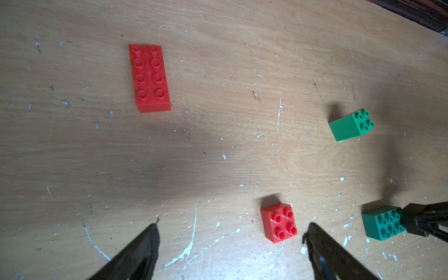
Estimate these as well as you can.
Please report the distance between the fingertips and the green brick @ <355, 124>. In centimeters, please. Digits only.
23.5
